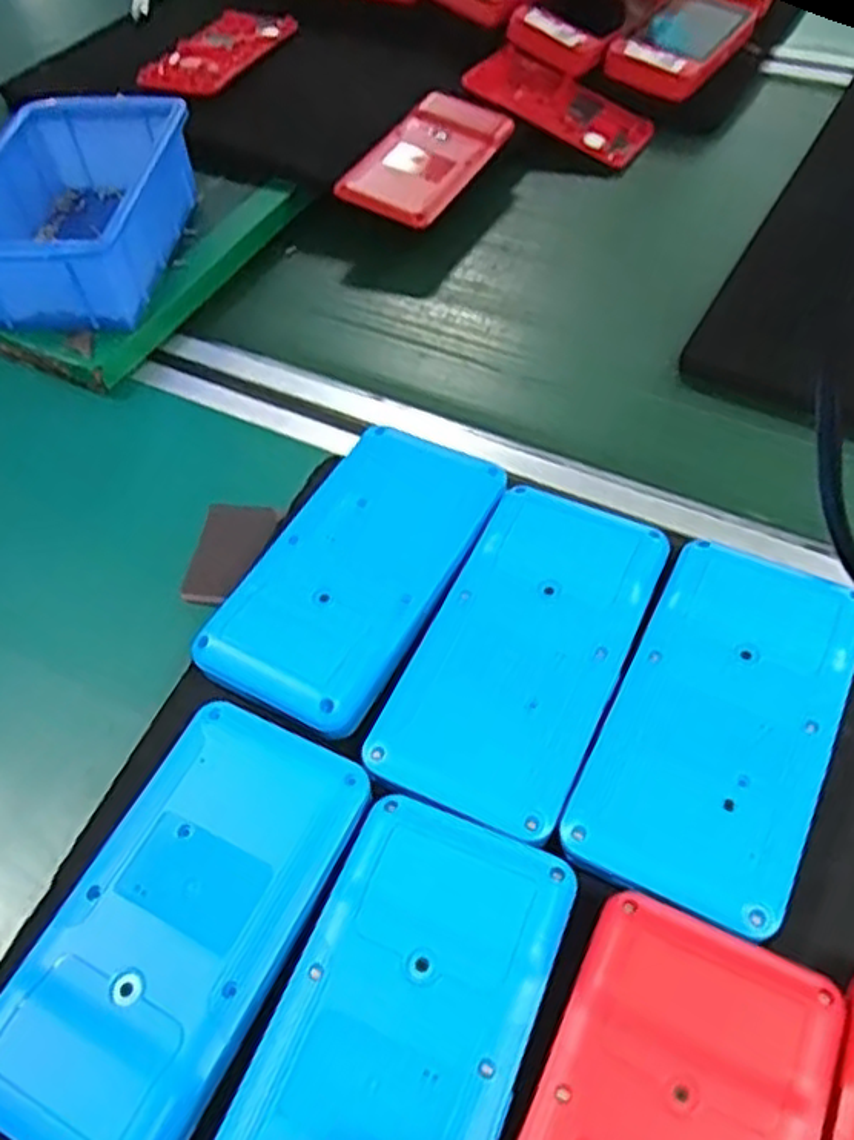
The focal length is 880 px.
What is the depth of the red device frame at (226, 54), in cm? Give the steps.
Edge pixels: (137, 84), (297, 24)
Real size ~ 11.8 cm
Size in the image = sqrt((297 - 137)**2 + (84 - 24)**2) = 171 px
Depth = focal length * real size / size in the image = 880 * 11.8 / 171 = 60.7 cm
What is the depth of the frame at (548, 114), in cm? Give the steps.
Edge pixels: (478, 63), (641, 151)
Real size ~ 12.0 cm
Size in the image = sqrt((641 - 478)**2 + (151 - 63)**2) = 185 px
Depth = focal length * real size / size in the image = 880 * 12.0 / 185 = 57.1 cm
